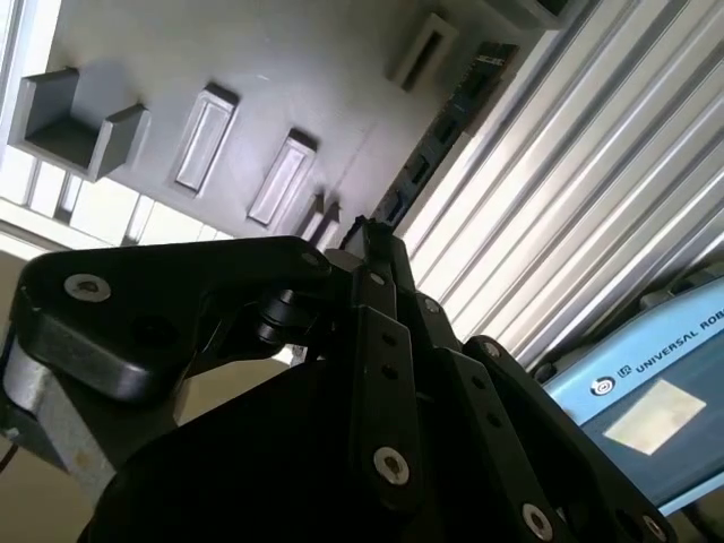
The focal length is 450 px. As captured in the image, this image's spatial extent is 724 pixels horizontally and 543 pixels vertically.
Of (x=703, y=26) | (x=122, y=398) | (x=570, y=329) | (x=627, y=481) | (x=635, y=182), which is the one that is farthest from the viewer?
(x=570, y=329)

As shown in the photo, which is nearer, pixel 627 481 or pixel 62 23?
pixel 627 481

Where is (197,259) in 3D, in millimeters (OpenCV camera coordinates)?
(-33, -2, 89)

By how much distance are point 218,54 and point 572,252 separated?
0.25 metres

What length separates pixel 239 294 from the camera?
0.304 feet

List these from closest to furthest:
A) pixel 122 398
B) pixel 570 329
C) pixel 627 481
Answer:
1. pixel 122 398
2. pixel 627 481
3. pixel 570 329

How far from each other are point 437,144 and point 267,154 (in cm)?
12.0

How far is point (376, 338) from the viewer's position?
0.09m

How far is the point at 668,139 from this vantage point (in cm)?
26.6

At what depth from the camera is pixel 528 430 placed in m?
0.10

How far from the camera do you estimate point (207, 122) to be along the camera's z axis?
23.2 cm

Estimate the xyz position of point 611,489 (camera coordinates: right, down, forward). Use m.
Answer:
(0.046, 0.040, 0.081)

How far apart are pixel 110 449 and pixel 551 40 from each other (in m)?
0.27

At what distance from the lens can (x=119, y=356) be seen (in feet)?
0.21

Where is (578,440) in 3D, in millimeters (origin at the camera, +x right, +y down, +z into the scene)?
(45, 35, 92)

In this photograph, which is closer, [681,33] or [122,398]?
[122,398]

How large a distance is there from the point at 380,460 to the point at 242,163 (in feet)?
0.71

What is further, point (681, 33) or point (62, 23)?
point (681, 33)

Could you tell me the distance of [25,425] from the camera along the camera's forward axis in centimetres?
7.5

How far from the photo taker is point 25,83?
0.624 ft

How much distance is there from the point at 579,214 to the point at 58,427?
0.30 metres

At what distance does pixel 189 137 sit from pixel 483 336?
0.627ft

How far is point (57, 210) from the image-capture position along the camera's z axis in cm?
26.5
